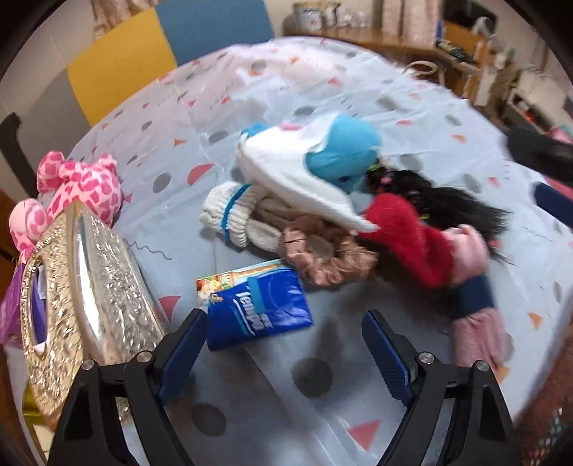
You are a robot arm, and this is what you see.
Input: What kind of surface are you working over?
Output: I'm over a table or board covered with a pale grey cloth that has a scattered pattern of small shapes.
Input: Could you estimate how far the point at (x=412, y=237) is from the camera (cm)? Use a full sentence.
Output: The image puts the point at (x=412, y=237) at a depth of 14.6 cm.
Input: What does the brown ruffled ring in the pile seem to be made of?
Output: It seems to be made of soft, gathered fabric, like a hair scrunchie.
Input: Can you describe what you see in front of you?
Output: A heap of soft items in blue, white, brown, red, pink and black lies on a pale patterned cloth, with a shiny blue packet in front of it. A gold and silver embossed object stands on the left near a pink spotted soft item. My dark gripper fingers reach in from the bottom edge, and a cluttered room is blurred in the background.
